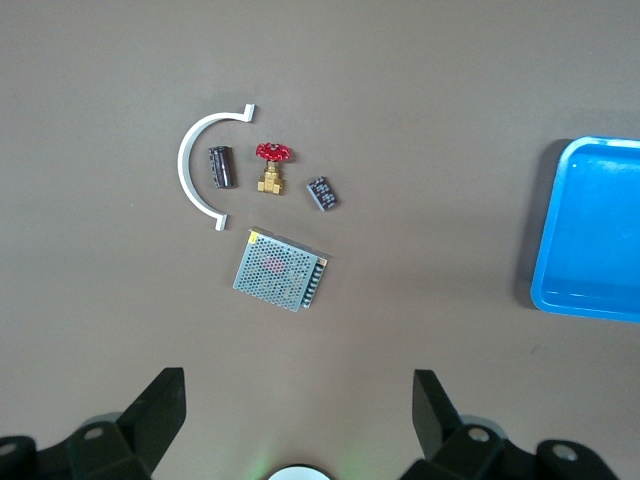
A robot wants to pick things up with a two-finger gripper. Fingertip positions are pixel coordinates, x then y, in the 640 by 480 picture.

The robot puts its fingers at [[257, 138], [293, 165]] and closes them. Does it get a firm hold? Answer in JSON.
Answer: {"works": true}

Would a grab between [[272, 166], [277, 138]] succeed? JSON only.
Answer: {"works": true}

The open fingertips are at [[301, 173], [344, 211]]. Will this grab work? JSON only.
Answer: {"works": true}

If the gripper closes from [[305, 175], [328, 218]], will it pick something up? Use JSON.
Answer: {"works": true}

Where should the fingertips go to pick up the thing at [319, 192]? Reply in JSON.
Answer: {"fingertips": [[309, 201], [335, 185]]}

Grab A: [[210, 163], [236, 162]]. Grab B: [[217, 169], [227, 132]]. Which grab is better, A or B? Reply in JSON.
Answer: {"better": "A", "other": "finger_hits_object"}

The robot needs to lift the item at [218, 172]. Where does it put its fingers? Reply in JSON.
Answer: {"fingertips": [[211, 169], [238, 165]]}

